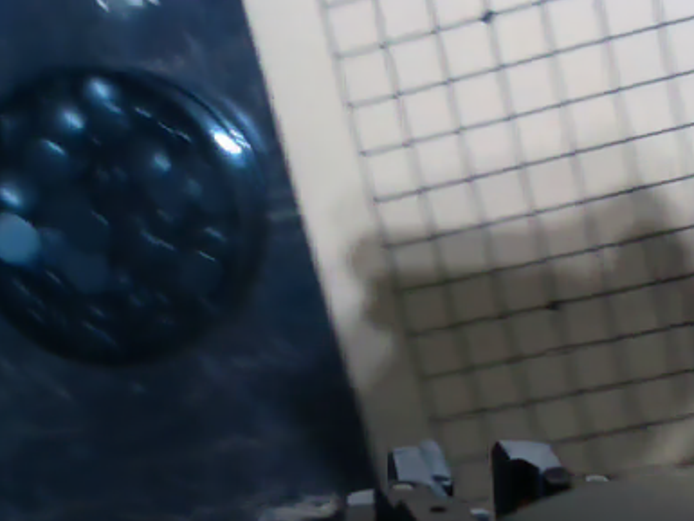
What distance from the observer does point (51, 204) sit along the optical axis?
1.168 ft

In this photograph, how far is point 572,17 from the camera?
368 millimetres

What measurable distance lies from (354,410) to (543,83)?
7.13 inches

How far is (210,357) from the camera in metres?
0.413

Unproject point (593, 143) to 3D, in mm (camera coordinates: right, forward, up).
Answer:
(112, 378, 53)

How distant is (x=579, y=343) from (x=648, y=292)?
0.128 ft

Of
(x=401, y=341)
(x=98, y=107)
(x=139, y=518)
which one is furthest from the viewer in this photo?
(x=139, y=518)

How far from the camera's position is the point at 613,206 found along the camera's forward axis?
0.382 m

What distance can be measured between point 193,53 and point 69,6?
0.063m

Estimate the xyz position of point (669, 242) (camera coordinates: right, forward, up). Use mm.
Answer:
(149, 383, 8)

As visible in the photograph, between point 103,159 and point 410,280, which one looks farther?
point 410,280

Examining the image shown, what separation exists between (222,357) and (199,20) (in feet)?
0.537

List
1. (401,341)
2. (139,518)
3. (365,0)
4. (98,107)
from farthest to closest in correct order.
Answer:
(139,518) > (401,341) > (365,0) > (98,107)

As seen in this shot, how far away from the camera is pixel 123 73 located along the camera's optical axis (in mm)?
348

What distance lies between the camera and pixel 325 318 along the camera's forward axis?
0.404 metres

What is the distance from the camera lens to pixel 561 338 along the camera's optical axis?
39.5 cm

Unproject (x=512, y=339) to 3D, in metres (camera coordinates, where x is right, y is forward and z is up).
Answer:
(0.081, 0.398, -0.039)

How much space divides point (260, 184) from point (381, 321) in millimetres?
89

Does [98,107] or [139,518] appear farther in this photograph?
[139,518]

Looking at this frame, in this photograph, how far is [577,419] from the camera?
15.82 inches

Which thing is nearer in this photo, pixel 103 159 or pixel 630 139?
pixel 103 159

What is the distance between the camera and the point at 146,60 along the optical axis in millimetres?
388

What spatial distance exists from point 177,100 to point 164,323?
0.325ft
